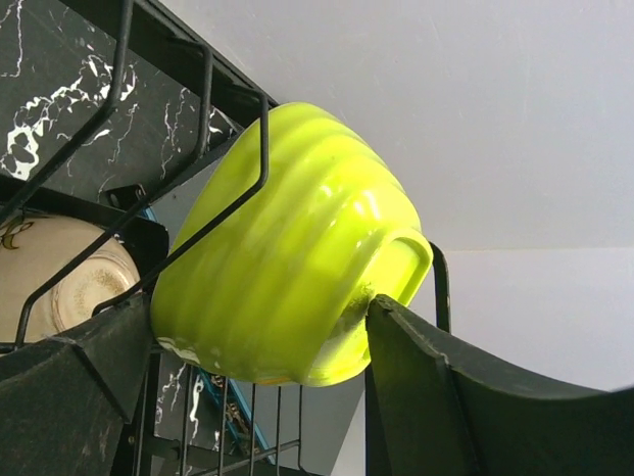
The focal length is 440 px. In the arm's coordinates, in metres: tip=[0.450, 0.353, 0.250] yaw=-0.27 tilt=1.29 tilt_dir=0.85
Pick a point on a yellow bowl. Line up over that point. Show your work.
Yellow bowl: pixel (262, 295)
Where the gripper would land: (31, 311)
Offset right in the image ≈ -0.026 m (measured parallel to the ground, though from here the point appears right of the landing spot)
Offset up in the image ≈ 0.000 m
Image right, in the arm's axes = (cos(yaw), sin(yaw)) = (cos(-0.27), sin(-0.27)) = (0.964, -0.267)
Image up, in the arm's axes = (-sin(yaw), cos(yaw)) = (0.267, 0.964)
Move = offset right × image right + offset up × image up = -0.026 × (0.964, -0.267) + 0.000 × (0.267, 0.964) = (-0.025, 0.007) m
Goal = tip + move = (0.450, 0.353) + (-0.025, 0.007) = (0.425, 0.360) m
Length of the move = √((-0.025)² + 0.007²) = 0.026 m
Lined up before the move (within 0.02 m)? 0.026 ≥ 0.02, so no
